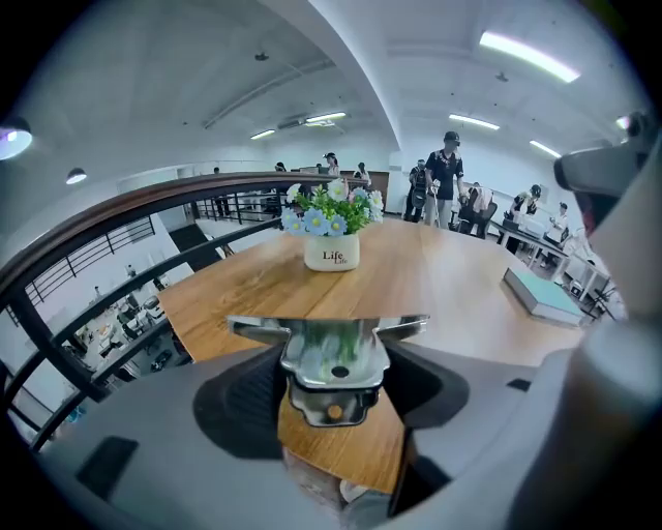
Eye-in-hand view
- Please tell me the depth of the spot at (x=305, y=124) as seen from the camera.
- Along the camera's viewing axis, the spot at (x=305, y=124) is 3454 millimeters out.
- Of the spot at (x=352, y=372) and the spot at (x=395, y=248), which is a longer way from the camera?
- Between the spot at (x=352, y=372) and the spot at (x=395, y=248), the one lying at greater depth is the spot at (x=395, y=248).
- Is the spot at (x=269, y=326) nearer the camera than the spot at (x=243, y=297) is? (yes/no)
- yes
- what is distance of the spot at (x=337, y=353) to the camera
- Looking through the camera, the spot at (x=337, y=353) is about 84 millimeters away.
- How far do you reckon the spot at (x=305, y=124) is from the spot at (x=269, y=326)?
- The spot at (x=269, y=326) lies at a distance from the spot at (x=305, y=124) of about 5267 millimeters.
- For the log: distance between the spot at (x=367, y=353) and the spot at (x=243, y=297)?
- Going straight from the spot at (x=367, y=353) to the spot at (x=243, y=297) covers 233 millimeters.
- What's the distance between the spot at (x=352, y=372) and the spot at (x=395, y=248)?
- Between the spot at (x=352, y=372) and the spot at (x=395, y=248), the distance is 436 millimeters.
